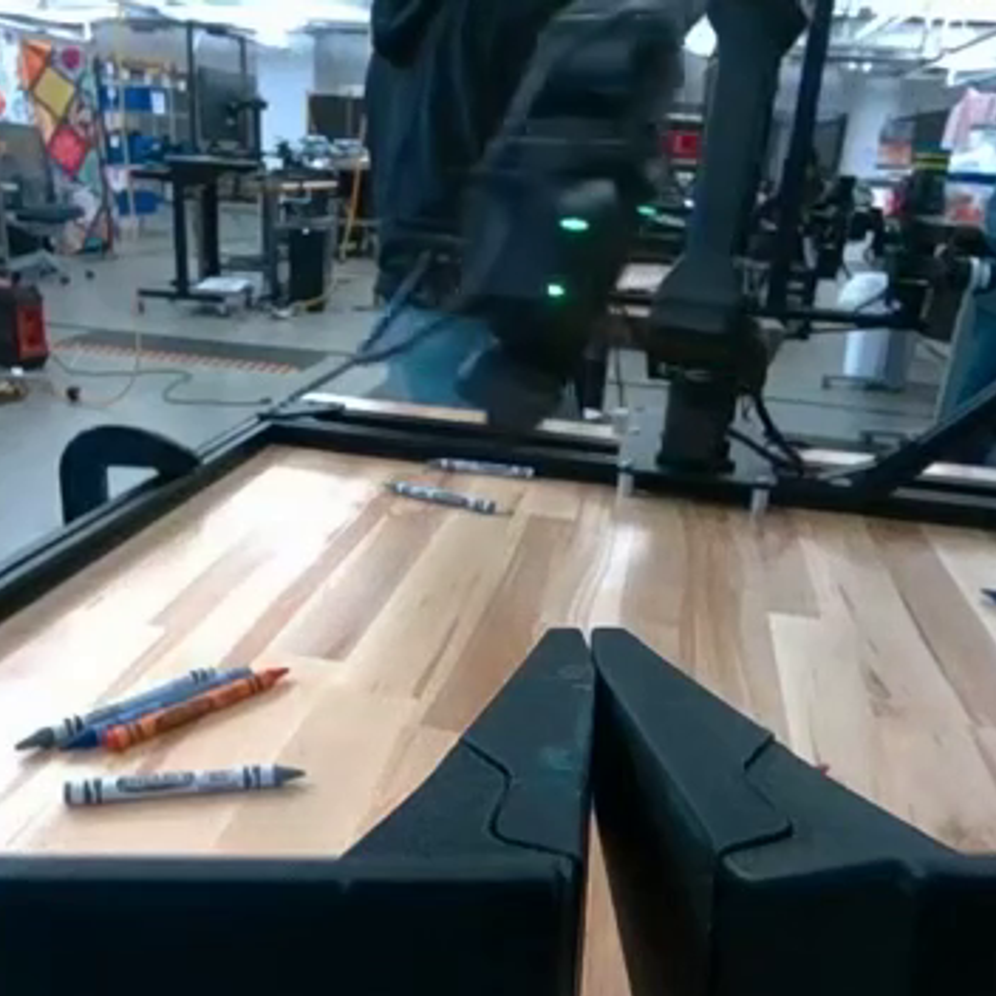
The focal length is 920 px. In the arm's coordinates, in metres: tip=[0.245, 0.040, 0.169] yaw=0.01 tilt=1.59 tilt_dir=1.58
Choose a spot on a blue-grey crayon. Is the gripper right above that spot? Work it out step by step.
Blue-grey crayon: pixel (199, 680)
Going straight down, the gripper lands: below the picture
Gap right in the picture ~ -0.150 m
Gap up in the picture ~ 0.292 m
Picture right, in the arm's axes = (cos(yaw), sin(yaw)) = (cos(0.01), sin(0.01)) = (1.000, 0.010)
Picture up, in the arm's axes = (-sin(yaw), cos(yaw)) = (-0.010, 1.000)
Move = gap right * picture right + gap up * picture up = -0.150 * (1.000, 0.010) + 0.292 * (-0.010, 1.000) = (-0.153, 0.290) m
Target = tip + move = (0.245, 0.040) + (-0.153, 0.290) = (0.092, 0.330) m
Distance to move = sqrt((-0.153)**2 + 0.290**2) = 0.328 m
Lined up (within 0.02 m)? 0.328 >= 0.02, so no
